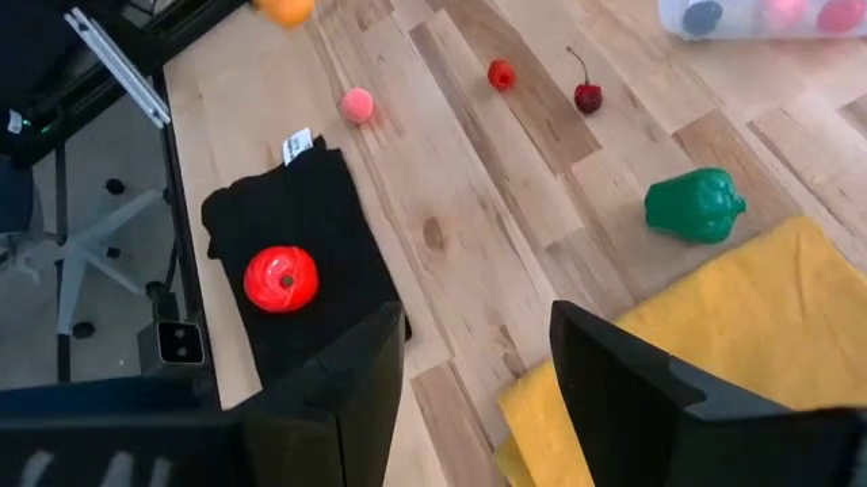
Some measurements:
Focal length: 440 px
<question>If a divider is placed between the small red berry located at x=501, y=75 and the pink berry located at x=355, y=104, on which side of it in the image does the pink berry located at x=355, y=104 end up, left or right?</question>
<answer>left</answer>
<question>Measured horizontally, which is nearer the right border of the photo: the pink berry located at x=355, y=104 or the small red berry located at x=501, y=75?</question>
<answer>the small red berry</answer>
